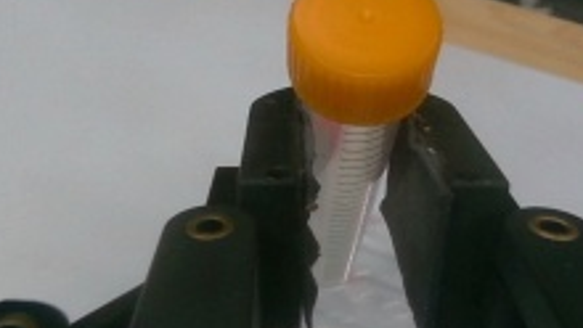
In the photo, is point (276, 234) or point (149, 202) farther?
point (149, 202)

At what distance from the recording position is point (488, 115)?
0.34 m

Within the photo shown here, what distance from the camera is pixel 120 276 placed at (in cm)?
26.5

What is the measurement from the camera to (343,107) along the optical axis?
0.07 meters

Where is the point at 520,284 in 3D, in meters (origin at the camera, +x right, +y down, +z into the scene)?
(0.026, 0.014, 0.068)

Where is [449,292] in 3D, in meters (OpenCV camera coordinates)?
(0.022, 0.018, 0.082)

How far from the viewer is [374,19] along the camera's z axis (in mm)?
65

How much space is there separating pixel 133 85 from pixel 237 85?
0.06 meters

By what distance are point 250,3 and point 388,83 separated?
0.35 metres

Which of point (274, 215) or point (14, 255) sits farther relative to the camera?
point (14, 255)

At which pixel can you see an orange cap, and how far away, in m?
[361,48], 0.063 m

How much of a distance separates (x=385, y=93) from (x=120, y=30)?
0.34 metres

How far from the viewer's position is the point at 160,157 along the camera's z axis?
0.31m

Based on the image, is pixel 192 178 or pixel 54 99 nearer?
pixel 192 178

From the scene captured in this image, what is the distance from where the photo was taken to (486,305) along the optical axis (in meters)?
0.08

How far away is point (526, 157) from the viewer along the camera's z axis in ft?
1.07

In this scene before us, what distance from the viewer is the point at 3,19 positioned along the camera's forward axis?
366 mm

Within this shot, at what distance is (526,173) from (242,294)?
29.0 cm
